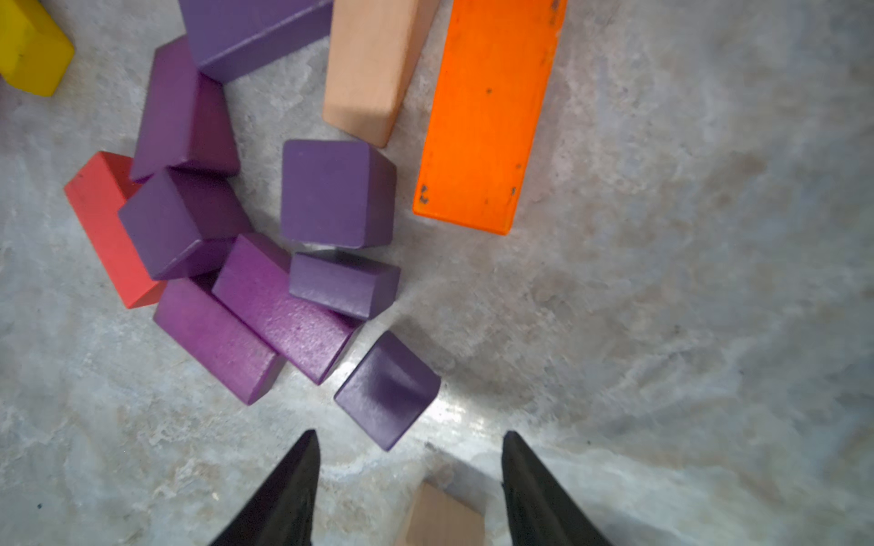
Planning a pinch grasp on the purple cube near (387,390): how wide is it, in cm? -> Approximately 3.2cm
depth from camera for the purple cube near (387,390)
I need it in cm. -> Approximately 11.0cm
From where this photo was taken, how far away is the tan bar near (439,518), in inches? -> Approximately 4.8in
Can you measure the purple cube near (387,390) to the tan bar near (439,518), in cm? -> Approximately 5.5cm
